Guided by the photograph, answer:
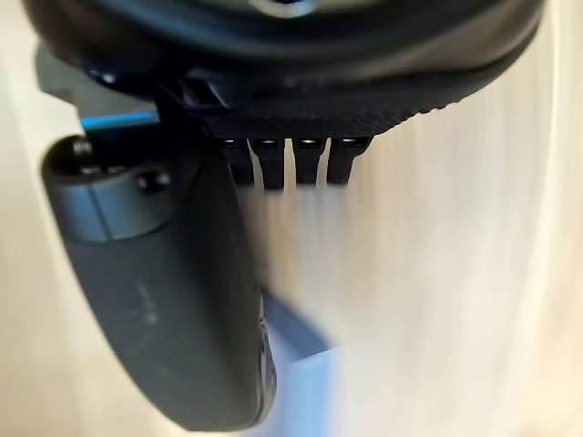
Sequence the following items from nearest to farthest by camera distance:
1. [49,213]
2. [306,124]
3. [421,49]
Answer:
[421,49]
[306,124]
[49,213]

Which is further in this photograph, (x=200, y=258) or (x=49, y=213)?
(x=49, y=213)

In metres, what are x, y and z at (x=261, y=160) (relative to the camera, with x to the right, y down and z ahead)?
(-0.016, -0.028, 0.126)

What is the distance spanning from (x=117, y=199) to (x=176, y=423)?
74 mm

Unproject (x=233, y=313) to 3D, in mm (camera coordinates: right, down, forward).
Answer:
(-18, 26, 76)

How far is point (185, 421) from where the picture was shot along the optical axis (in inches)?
3.16

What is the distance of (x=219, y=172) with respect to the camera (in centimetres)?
7.2

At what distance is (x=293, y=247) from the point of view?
18.6 centimetres

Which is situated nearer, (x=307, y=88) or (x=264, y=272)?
(x=307, y=88)

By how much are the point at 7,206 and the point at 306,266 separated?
0.19 metres

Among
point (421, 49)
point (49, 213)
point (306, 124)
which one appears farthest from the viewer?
point (49, 213)

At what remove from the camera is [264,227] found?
17.7cm

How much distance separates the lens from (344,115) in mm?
64

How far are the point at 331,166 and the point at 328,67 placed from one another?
8.8 cm

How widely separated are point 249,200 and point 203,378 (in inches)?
4.36

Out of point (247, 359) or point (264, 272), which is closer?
point (247, 359)

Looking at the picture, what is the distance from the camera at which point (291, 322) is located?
187mm

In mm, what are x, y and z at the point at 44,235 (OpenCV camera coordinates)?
(-164, 9, 175)

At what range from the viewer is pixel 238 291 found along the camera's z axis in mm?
79

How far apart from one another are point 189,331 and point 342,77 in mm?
63

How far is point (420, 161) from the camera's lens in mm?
187

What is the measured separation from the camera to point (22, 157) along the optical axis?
0.16m

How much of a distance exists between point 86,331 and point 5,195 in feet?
0.35
